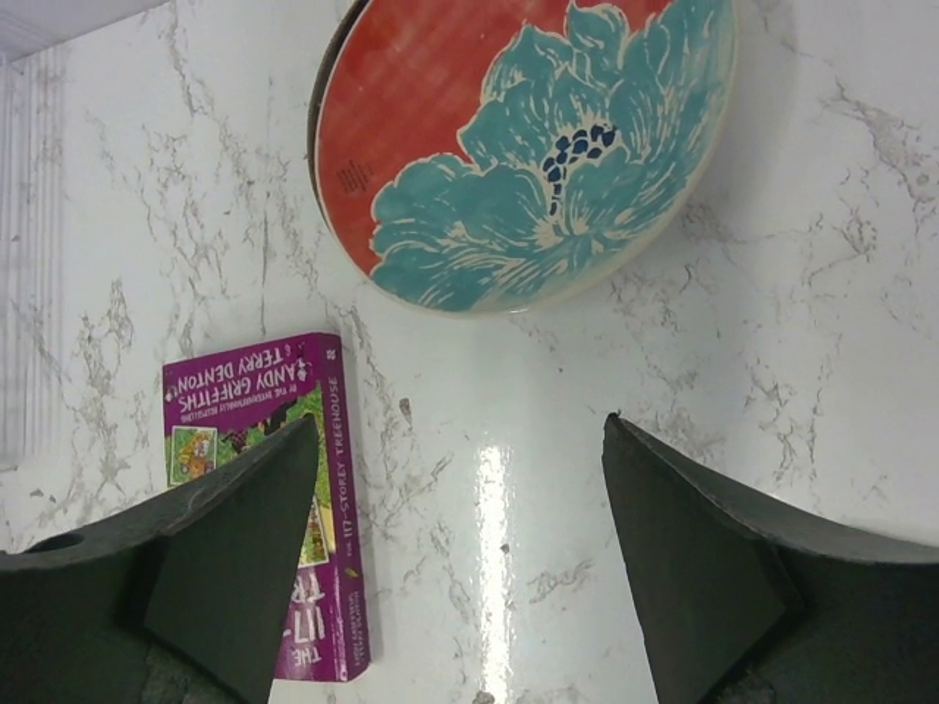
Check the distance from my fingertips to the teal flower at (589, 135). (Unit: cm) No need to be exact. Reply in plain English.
Straight-line range from the fingertips to the teal flower at (589, 135): 18 centimetres.
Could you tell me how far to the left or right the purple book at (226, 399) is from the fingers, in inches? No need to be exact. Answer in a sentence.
With respect to the gripper tips, the lateral displacement of the purple book at (226, 399) is 6 inches to the left.
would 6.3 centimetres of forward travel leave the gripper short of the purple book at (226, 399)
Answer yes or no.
yes
